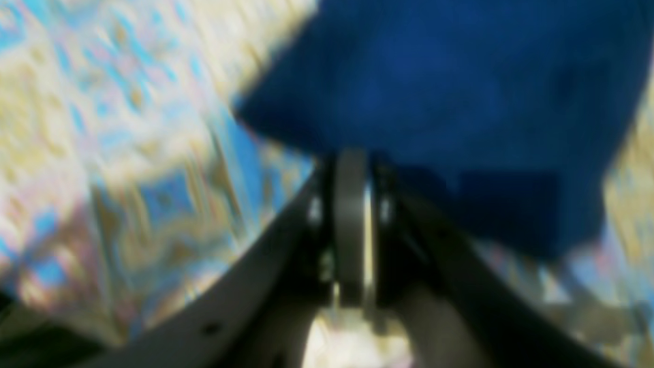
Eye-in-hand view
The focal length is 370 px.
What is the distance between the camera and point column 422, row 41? Approximately 21.0 cm
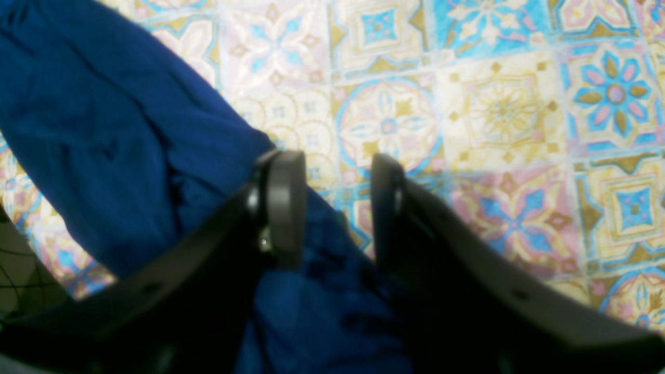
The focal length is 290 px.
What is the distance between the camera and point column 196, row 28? Approximately 25.5 cm
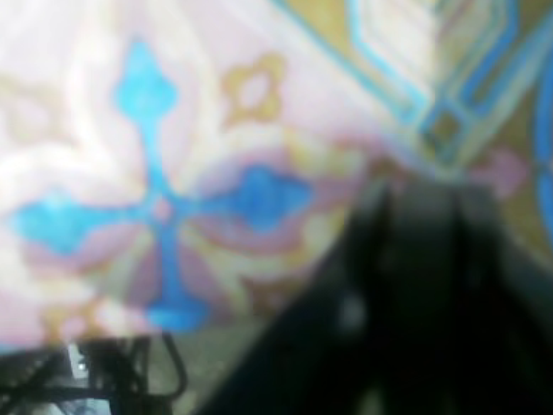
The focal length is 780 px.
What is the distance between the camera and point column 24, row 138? Approximately 17.2 cm
